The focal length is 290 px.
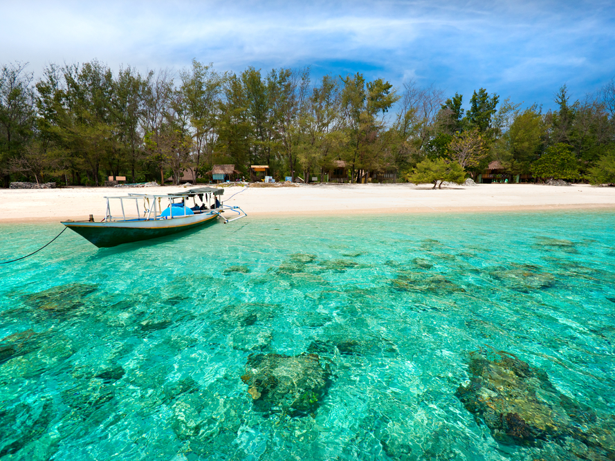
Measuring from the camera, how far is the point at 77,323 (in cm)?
504

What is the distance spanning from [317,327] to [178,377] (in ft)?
6.85

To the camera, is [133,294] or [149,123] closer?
[133,294]

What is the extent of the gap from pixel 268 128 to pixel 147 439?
144 feet

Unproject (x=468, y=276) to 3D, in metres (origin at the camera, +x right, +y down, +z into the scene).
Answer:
(3.89, 1.11, 6.67)

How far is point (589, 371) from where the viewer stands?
345cm

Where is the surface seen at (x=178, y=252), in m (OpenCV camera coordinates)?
(-4.09, 0.71, 9.44)

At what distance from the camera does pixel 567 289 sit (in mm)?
5817

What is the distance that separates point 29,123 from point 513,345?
50.1 meters

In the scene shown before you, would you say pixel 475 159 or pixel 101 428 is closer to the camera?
pixel 101 428

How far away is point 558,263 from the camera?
24.6 feet

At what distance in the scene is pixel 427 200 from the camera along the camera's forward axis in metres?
20.8

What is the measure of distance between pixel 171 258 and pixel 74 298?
2.78 metres

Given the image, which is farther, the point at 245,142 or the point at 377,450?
the point at 245,142

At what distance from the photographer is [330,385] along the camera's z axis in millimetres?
3429

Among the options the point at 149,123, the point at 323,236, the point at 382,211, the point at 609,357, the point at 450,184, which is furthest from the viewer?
the point at 149,123

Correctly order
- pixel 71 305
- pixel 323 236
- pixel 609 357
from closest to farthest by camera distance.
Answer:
1. pixel 609 357
2. pixel 71 305
3. pixel 323 236

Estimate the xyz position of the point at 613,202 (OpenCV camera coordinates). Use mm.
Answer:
(23712, -2195, 20824)

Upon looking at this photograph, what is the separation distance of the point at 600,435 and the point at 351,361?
8.39 feet

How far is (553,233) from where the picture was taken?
1117cm

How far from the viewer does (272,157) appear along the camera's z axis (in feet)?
155

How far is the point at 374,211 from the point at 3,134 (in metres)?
44.0

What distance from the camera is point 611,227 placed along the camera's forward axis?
1257 centimetres
